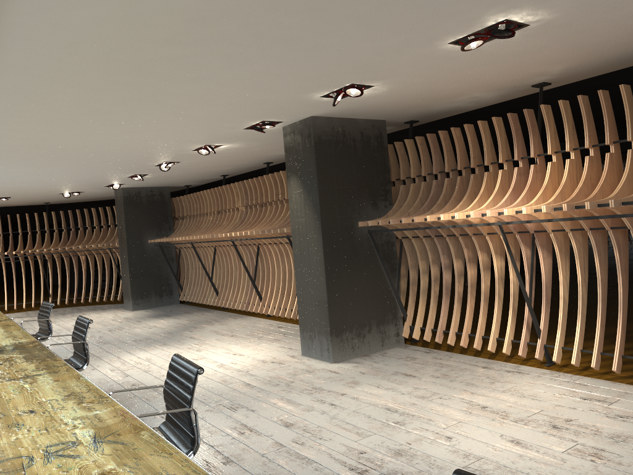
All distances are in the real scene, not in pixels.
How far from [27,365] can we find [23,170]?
5.53 metres

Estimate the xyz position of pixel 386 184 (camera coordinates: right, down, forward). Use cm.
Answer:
(85, -53, 671)

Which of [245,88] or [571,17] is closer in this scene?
[571,17]

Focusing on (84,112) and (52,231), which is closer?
(84,112)

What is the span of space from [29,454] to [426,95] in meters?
4.68

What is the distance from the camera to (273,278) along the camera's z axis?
31.9 ft

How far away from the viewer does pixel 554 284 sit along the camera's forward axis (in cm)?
1091

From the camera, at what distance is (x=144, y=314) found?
11.6m

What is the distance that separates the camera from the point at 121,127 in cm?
586

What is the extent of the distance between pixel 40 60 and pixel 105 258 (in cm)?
1140

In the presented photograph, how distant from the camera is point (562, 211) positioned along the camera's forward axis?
4.64 meters

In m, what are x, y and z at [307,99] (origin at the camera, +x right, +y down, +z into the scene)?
(-0.09, -1.25, 5.31)

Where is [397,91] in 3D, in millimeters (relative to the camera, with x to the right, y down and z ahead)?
(779, -1321, 5294)

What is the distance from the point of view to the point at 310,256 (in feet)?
20.8

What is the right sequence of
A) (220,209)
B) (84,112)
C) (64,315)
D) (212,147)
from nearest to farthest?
(84,112)
(212,147)
(220,209)
(64,315)

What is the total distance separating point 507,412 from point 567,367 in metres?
1.44

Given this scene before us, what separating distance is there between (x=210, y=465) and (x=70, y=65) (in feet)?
9.43

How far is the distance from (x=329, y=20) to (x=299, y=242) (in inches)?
138

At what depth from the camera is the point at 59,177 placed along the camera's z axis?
9.64m

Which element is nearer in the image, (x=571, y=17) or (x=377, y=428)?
(x=571, y=17)

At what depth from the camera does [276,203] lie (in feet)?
31.6

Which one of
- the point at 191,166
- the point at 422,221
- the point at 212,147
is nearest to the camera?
the point at 422,221

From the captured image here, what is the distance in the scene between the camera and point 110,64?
378cm
